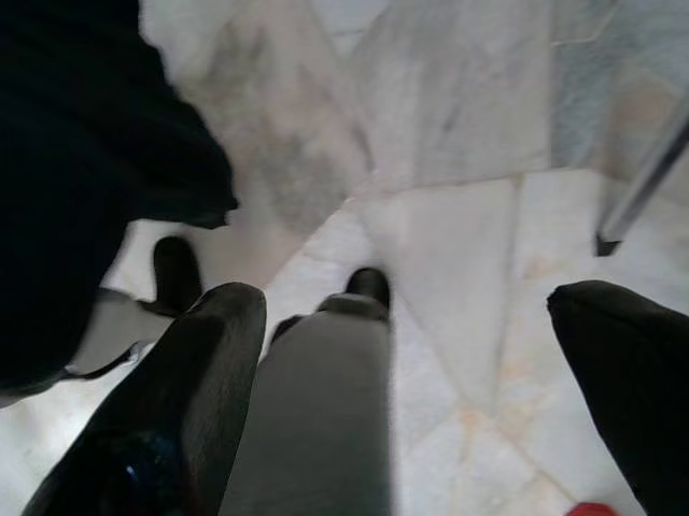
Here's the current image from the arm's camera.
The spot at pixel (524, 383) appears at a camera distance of 24.5 in.
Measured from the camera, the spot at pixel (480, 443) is 25.2 in away.
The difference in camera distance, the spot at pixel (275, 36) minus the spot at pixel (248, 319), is 20.3 in.
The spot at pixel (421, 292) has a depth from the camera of 24.5 in.
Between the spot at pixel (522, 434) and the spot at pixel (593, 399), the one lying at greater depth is the spot at pixel (522, 434).
